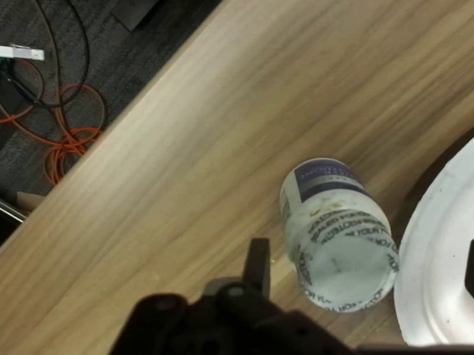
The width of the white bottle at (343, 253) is 4.2 centimetres.
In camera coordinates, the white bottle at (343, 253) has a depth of 15.2 centimetres.
